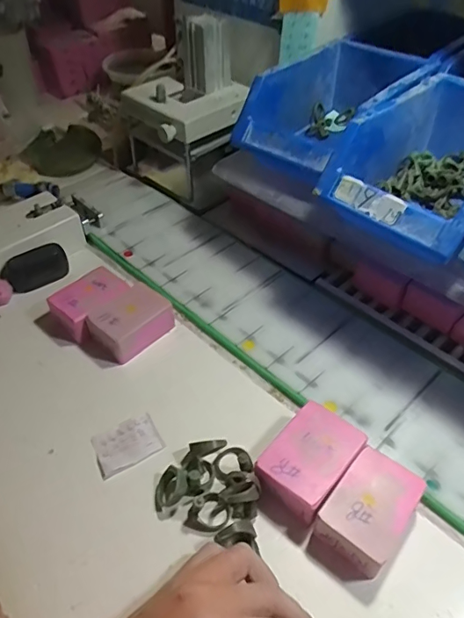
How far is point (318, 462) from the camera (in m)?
0.35
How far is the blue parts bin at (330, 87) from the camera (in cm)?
48.1
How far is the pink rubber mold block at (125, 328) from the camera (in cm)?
46.4
